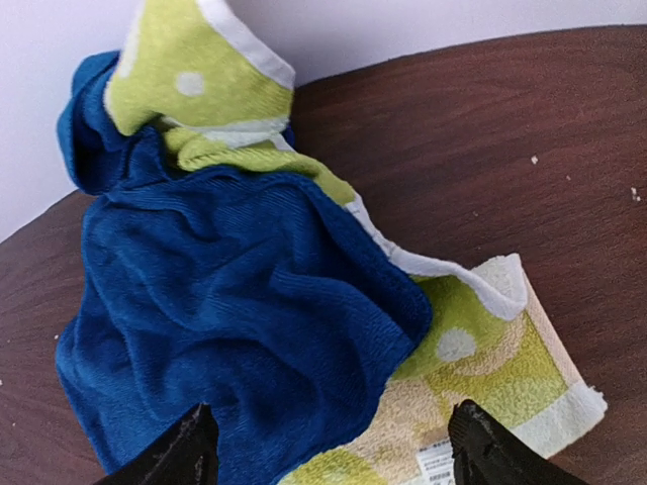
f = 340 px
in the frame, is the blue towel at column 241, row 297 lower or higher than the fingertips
higher

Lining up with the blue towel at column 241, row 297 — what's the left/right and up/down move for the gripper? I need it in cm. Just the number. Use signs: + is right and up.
(-3.4, +1.9)

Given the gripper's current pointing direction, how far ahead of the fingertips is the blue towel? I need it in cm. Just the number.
4.0

